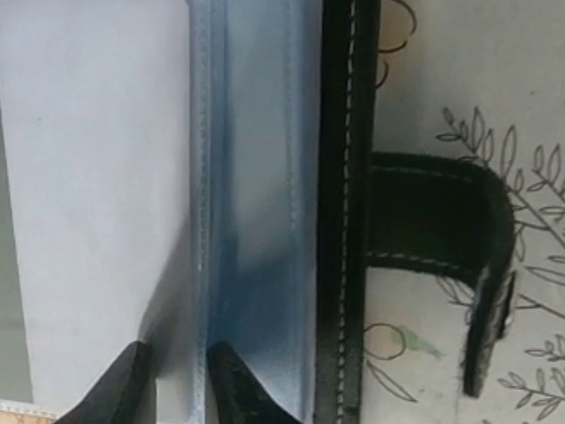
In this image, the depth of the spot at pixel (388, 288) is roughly 14.2 centimetres.
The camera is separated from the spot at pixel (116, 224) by 13.8 centimetres.
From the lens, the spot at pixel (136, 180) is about 13.5 centimetres away.
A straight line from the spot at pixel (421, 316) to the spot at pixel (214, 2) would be 6.8 centimetres long.
